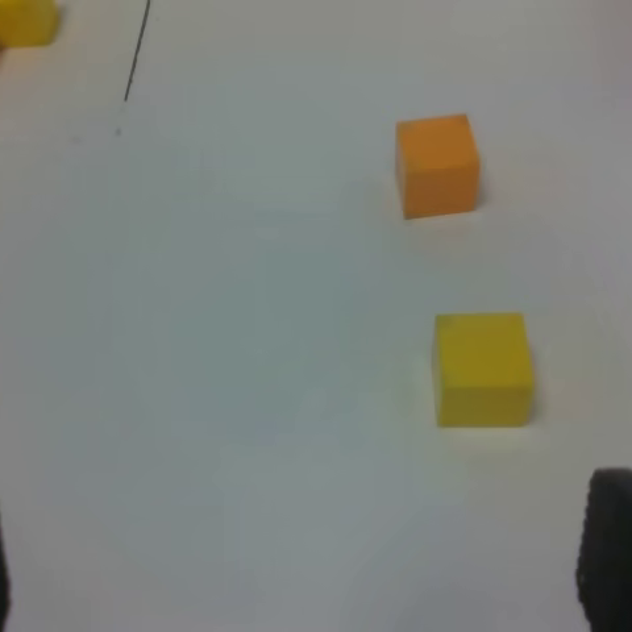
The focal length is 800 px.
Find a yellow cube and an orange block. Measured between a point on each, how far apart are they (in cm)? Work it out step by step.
Yellow cube: at (482, 352), depth ≈ 34.6 cm
Orange block: at (437, 165), depth ≈ 41.9 cm
Gap across the image ≈ 9.4 cm
Depth gap = 41.9 - 34.6 = 7.3 cm
Distance = sqrt(gap across the image^2 + depth gap^2) = sqrt(9.4^2 + 7.3^2) = 11.9 cm
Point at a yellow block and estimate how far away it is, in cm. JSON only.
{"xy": [23, 23], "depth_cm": 55.4}
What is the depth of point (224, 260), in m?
0.44
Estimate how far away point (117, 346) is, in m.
0.41
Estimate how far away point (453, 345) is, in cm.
35.0
